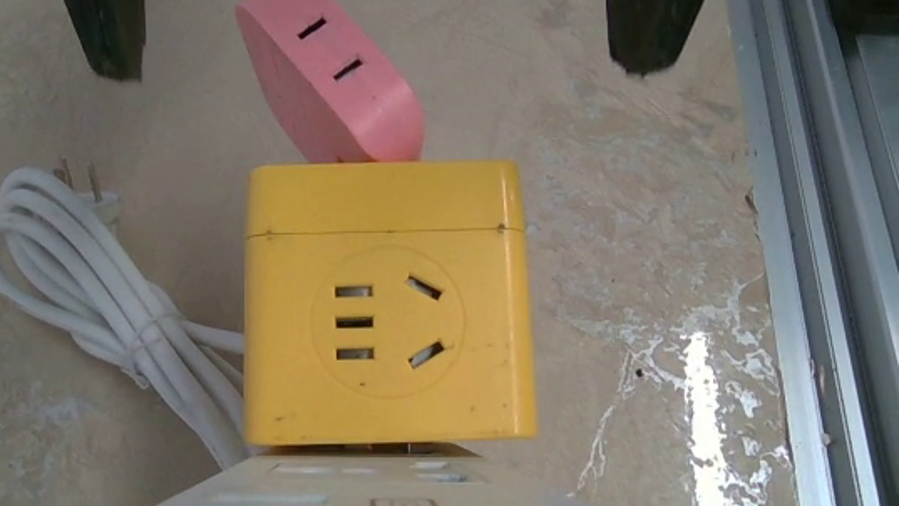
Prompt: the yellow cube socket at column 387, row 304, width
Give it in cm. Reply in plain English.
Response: The yellow cube socket at column 387, row 304 is roughly 5.7 cm across.

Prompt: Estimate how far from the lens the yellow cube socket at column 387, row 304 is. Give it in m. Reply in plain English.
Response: In camera coordinates, the yellow cube socket at column 387, row 304 has a depth of 0.131 m.

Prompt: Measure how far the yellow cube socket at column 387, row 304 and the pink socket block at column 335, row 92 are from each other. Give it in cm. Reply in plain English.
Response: The estimated distance from the pink socket block at column 335, row 92 to the yellow cube socket at column 387, row 304 is 4.6 cm.

